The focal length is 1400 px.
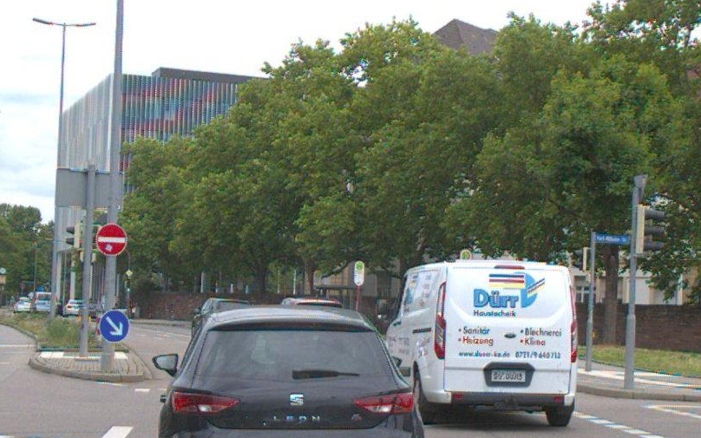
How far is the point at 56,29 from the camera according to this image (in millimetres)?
58288

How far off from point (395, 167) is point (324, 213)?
5.24 meters

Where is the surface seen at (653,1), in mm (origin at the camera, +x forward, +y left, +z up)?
(66656, -14169, 9705)

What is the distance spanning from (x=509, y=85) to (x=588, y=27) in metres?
6.24

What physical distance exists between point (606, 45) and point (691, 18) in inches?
164

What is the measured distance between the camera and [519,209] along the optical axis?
7237cm

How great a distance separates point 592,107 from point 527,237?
21.3 m

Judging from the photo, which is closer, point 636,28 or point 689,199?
point 689,199

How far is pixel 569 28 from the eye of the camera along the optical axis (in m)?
73.2

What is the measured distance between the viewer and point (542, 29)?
238 feet

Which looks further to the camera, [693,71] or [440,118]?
[440,118]

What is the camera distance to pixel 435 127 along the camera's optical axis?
7457 centimetres

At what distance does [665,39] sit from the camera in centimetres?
6611

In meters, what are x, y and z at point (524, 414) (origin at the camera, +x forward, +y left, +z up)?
(16.29, -2.03, -2.17)

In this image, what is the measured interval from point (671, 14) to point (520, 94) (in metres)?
9.29

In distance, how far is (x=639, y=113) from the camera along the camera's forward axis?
54022 millimetres

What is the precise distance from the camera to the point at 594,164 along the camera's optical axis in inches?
1981

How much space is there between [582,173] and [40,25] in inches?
919

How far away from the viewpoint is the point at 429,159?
245 feet

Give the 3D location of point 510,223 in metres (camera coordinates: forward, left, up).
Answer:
(71.89, -8.15, -0.21)
